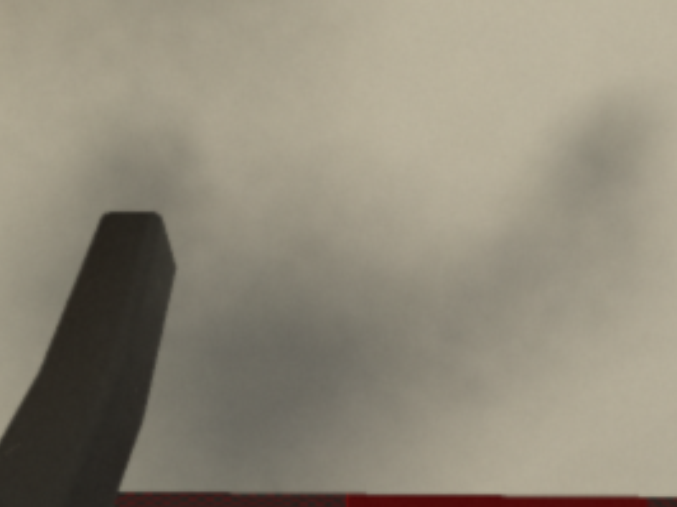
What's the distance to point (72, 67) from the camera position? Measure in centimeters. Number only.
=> 18.5
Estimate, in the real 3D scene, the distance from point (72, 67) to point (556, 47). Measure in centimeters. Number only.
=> 9.8
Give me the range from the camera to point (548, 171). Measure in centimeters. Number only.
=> 20.6
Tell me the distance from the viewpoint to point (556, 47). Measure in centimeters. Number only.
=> 18.0
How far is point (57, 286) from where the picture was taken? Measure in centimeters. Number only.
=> 23.5
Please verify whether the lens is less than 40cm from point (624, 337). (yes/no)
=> Yes.
